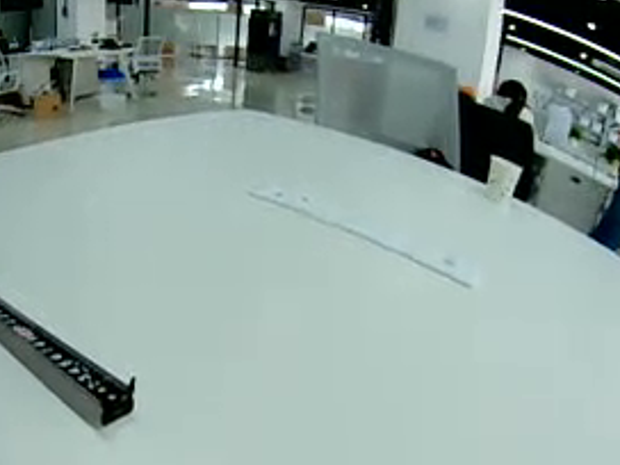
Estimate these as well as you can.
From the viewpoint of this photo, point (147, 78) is 4.76 m away.
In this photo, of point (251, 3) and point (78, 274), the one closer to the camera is point (78, 274).
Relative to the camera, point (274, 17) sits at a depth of 5.72 m.
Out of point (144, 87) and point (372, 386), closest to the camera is point (372, 386).
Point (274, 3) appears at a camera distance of 5.72 m.
